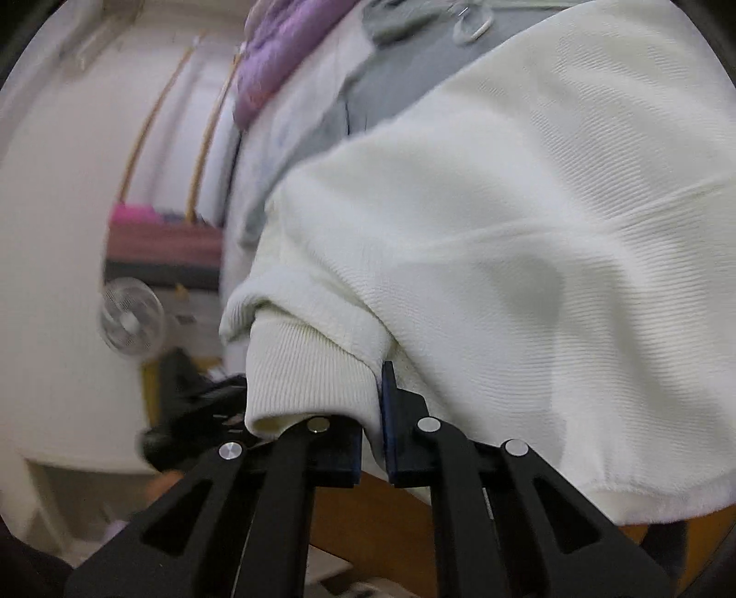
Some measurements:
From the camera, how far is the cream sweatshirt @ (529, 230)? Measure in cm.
Looking through the camera, the cream sweatshirt @ (529, 230) is about 11.2 centimeters away.
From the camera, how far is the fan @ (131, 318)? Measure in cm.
Looking through the camera, the fan @ (131, 318) is about 118.1 centimeters away.
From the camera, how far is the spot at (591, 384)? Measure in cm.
Looking through the camera, the spot at (591, 384) is about 10.0 centimeters away.
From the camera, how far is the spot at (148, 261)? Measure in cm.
Looking through the camera, the spot at (148, 261) is about 117.4 centimeters away.
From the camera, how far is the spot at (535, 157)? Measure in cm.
Looking through the camera, the spot at (535, 157) is about 11.0 centimeters away.
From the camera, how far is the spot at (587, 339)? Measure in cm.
Looking through the camera, the spot at (587, 339) is about 10.3 centimeters away.
